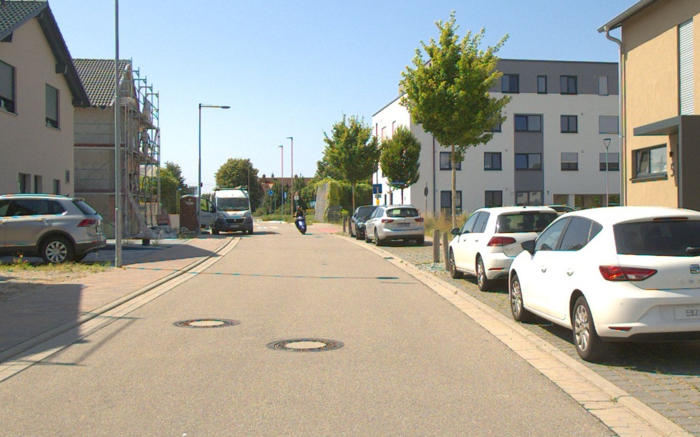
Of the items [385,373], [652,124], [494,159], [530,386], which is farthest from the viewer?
[494,159]

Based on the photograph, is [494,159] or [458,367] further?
[494,159]

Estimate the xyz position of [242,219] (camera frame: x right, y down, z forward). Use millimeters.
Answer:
(-5822, 58, 43130)

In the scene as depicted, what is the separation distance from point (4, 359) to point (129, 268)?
10522 mm

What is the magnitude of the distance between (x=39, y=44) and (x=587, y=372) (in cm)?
2421

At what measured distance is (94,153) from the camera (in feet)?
124

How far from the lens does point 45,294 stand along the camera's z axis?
13008mm

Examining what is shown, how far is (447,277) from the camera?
16985mm

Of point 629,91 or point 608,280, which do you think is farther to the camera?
point 629,91

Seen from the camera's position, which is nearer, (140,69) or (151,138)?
(140,69)

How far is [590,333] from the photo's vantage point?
7.47 metres

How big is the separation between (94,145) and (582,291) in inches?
1276

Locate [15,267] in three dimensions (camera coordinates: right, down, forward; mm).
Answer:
(-7529, 1054, 18101)

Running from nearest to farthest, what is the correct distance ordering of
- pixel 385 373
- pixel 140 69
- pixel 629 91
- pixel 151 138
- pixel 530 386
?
pixel 530 386, pixel 385 373, pixel 629 91, pixel 140 69, pixel 151 138

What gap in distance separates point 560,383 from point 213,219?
38.0m

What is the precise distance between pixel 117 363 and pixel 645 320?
499 cm

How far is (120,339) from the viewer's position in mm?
9099

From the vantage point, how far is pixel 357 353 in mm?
8211

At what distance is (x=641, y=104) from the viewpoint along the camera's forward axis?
20.9 meters

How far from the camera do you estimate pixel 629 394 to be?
20.7 ft

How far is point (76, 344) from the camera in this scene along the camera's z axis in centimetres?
882

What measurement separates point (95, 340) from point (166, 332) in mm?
809

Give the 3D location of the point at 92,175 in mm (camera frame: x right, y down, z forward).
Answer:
(-12150, -1971, 37660)
